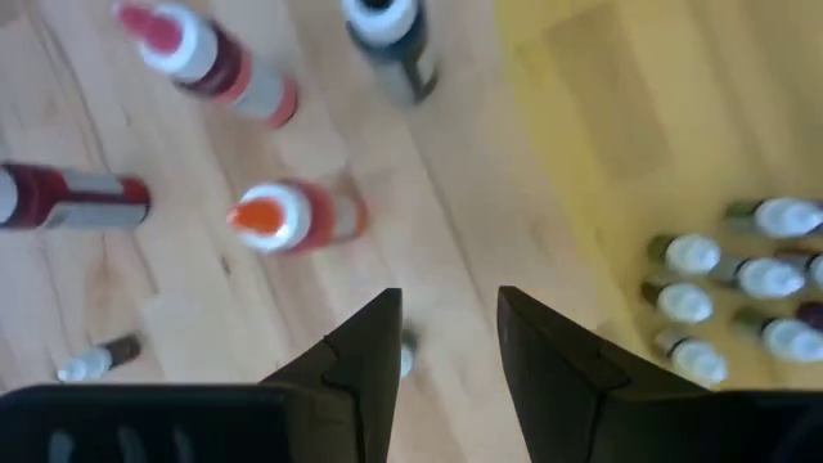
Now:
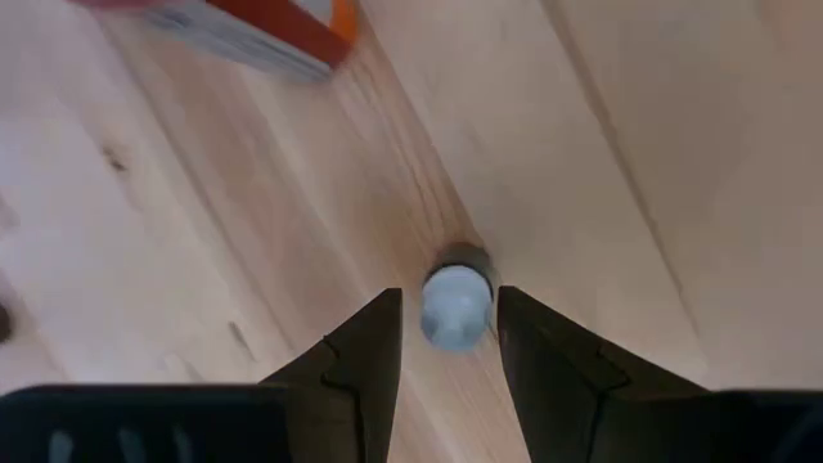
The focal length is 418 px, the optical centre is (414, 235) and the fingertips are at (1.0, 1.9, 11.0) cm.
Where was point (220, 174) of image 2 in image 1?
[284, 282]
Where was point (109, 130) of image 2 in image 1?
[226, 250]
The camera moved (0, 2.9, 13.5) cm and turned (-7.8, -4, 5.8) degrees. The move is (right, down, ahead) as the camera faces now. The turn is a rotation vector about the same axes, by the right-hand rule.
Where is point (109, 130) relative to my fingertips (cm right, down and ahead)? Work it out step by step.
In image 1: (226, 250)
Lens distortion: small
With the camera's turn undone = (226, 250) rotated by (7.8, 4, -5.8) degrees = (259, 210)
Disparity in x = 259 - 109 = 150 px
Pixels from centre = 259 - 414 = -155 px
Depth = (focal length * move right - pixels from centre * move ahead) / disparity = (418 * 0 - (-155) * 13.5) / 150 = (0 - (-2092.5)) / 150 = 2092.5 / 150 = 13.9 cm
Right of the camera: about -10.3 cm
Down from the camera: about -3.5 cm
From the fingertips = (right, down, depth) - fingertips = (-10.3, -3.5, 13.9) - (1.0, 1.9, 11.0) = (-11.3, -5.4, 2.9) cm
If I closed now, would that point be between the fingertips? no
